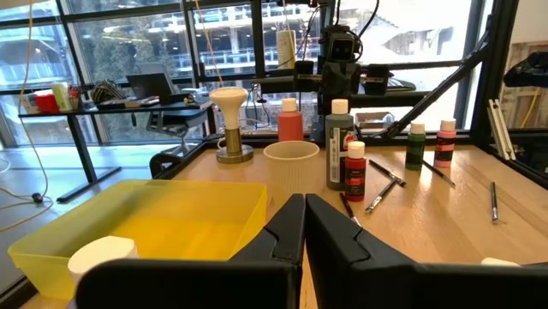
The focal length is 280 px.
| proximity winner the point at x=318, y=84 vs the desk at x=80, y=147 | point at x=318, y=84 |
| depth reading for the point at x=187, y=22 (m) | 3.3 |
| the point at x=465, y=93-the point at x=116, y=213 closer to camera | point at x=116, y=213 |
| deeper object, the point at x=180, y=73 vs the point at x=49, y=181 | point at x=180, y=73 |
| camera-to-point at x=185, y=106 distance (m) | 2.0 |
